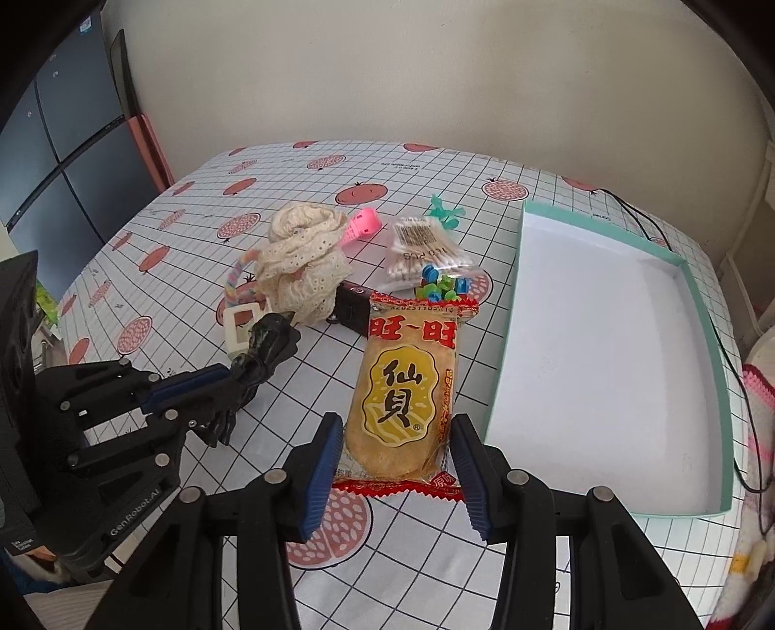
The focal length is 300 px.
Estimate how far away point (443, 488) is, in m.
0.100
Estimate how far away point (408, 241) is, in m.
0.249
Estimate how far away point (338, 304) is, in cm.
22.5
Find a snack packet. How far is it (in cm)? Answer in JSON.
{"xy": [396, 434], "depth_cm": 10.4}
